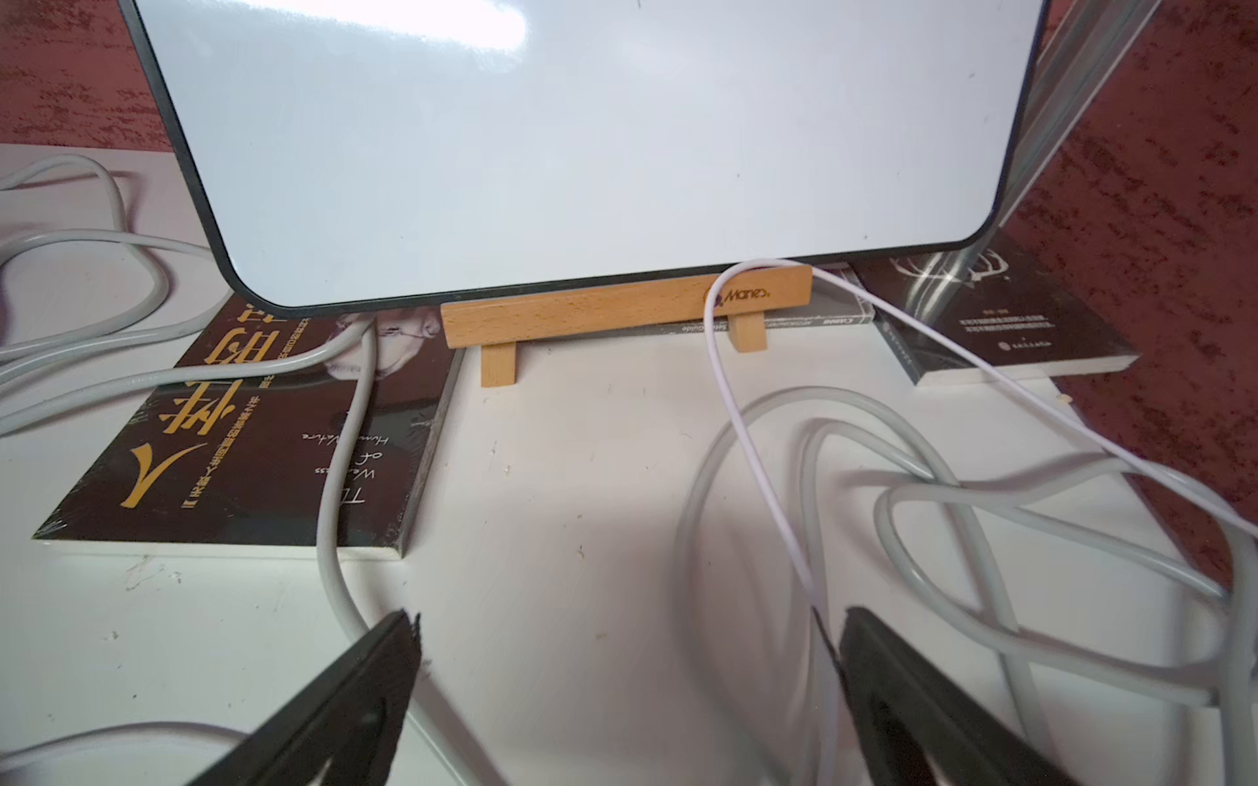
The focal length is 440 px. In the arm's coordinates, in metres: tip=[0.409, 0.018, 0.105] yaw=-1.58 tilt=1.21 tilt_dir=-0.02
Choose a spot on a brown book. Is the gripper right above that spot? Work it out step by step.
Brown book: pixel (207, 476)
Spot straight below the gripper: (617, 710)
Gap right in the picture: about -0.185 m
Gap up in the picture: about 0.076 m
Picture right, in the arm's axes = (cos(yaw), sin(yaw)) = (cos(-1.58), sin(-1.58)) = (-0.009, -1.000)
Picture up, in the arm's axes = (-sin(yaw), cos(yaw)) = (1.000, -0.009)
Move = gap right * picture right + gap up * picture up = -0.185 * (-0.009, -1.000) + 0.076 * (1.000, -0.009) = (0.078, 0.184) m
Goal = tip + move = (0.409, 0.018) + (0.078, 0.184) = (0.487, 0.202) m
Distance to move = sqrt(0.078^2 + 0.184^2) = 0.200 m
Lined up (within 0.02 m)? 0.200 >= 0.02, so no
